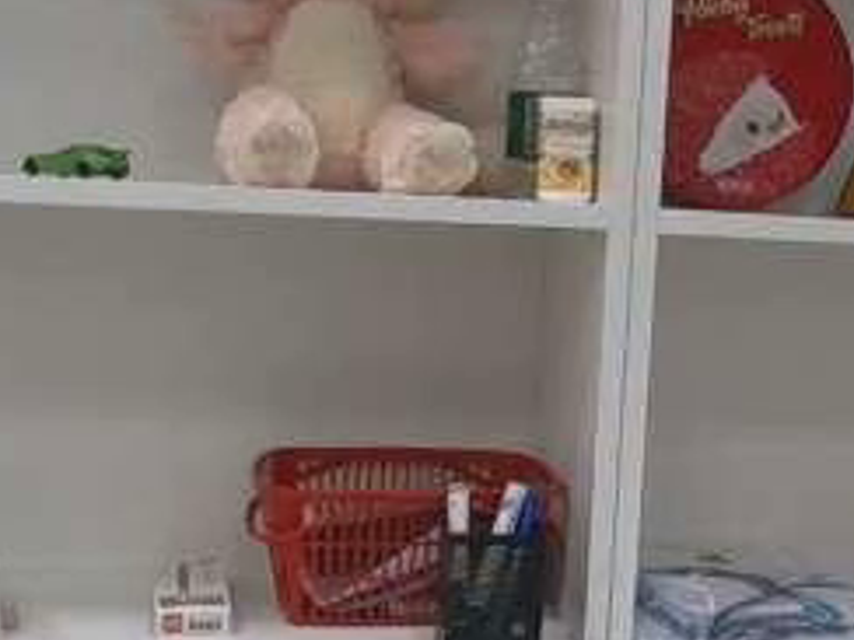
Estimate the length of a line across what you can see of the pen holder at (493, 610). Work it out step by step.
Actual size ≈ 7.0 cm
Opposite edges: (444, 607), (541, 613)
Apparent size = √((541 − 444)² + (613 − 607)²) = 97 px
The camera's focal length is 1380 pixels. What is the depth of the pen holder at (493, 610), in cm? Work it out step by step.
Depth = focal length × actual size ÷ apparent size = 1380 × 7.0 ÷ 97 = 99.6 cm
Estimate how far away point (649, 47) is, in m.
1.00
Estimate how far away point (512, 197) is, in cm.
110.2
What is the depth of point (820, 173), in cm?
121.2
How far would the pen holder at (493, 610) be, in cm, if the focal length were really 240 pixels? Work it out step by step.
Depth = focal length × actual size ÷ apparent size = 240 × 7.0 ÷ 97 = 17.3 cm
